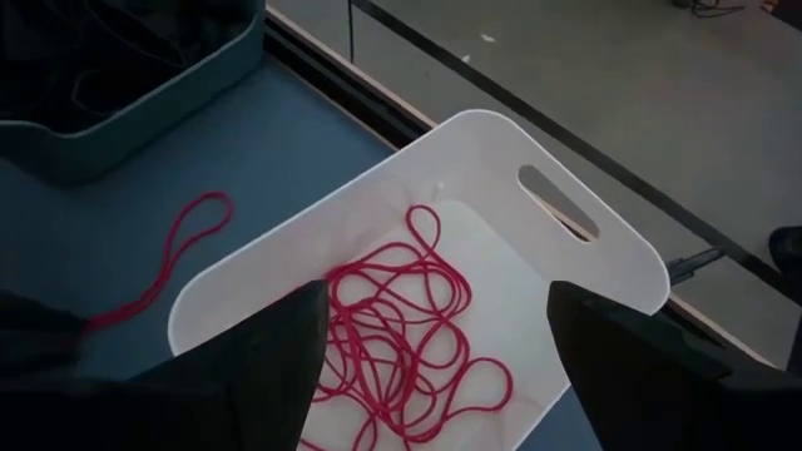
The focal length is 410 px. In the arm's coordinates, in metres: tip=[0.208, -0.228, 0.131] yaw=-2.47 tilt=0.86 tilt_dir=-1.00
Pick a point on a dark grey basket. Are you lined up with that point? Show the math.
Dark grey basket: at (65, 158)
Spot straight below the gripper: (396, 375)
Gap right in the picture ≈ -0.197 m
Gap up in the picture ≈ 0.112 m
Picture right, in the arm's axes = (cos(yaw), sin(yaw)) = (cos(-2.47), sin(-2.47)) = (-0.783, -0.622)
Picture up, in the arm's axes = (-sin(yaw), cos(yaw)) = (0.622, -0.783)
Move = gap right × picture right + gap up × picture up = -0.197 × (-0.783, -0.622) + 0.112 × (0.622, -0.783) = (0.224, 0.035) m
Goal = tip + move = (0.208, -0.228) + (0.224, 0.035) = (0.432, -0.193) m
Length of the move = √(0.224² + 0.035²) = 0.227 m
Lined up (within 0.02 m)? 0.227 ≥ 0.02, so no
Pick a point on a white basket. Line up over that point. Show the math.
White basket: at (508, 244)
Spot straight below the gripper: (396, 375)
Gap right in the picture ≈ 0.075 m
Gap up in the picture ≈ 0.086 m
Picture right, in the arm's axes = (cos(yaw), sin(yaw)) = (cos(-2.47), sin(-2.47)) = (-0.783, -0.622)
Picture up, in the arm's axes = (-sin(yaw), cos(yaw)) = (0.622, -0.783)
Move = gap right × picture right + gap up × picture up = 0.075 × (-0.783, -0.622) + 0.086 × (0.622, -0.783) = (-0.005, -0.114) m
Goal = tip + move = (0.208, -0.228) + (-0.005, -0.114) = (0.203, -0.342) m
Length of the move = √((-0.005)² + (-0.114)²) = 0.114 m
Already lined up (within 0.02 m)? 0.114 ≥ 0.02, so no
